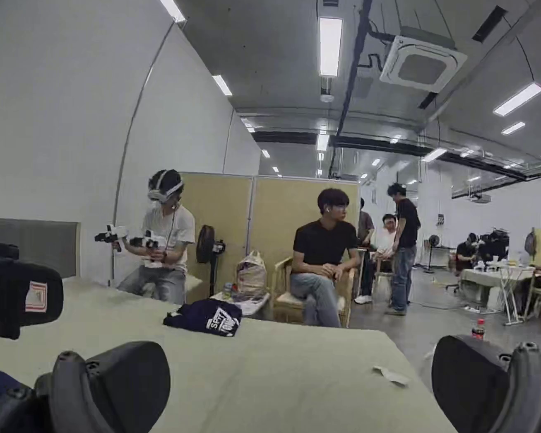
pixel (201, 204) camera depth = 2.3 m.
less depth (pixel (115, 255) vs pixel (368, 229)) = Pixel (115, 255).
more remote of pixel (262, 44) and pixel (429, 252) = Pixel (429, 252).
larger camera distance pixel (423, 203) or pixel (243, 162) = Pixel (423, 203).
pixel (243, 162) / pixel (262, 44) distance = 3.0 m.
est. distance pixel (368, 229) to pixel (201, 204) = 2.7 m.
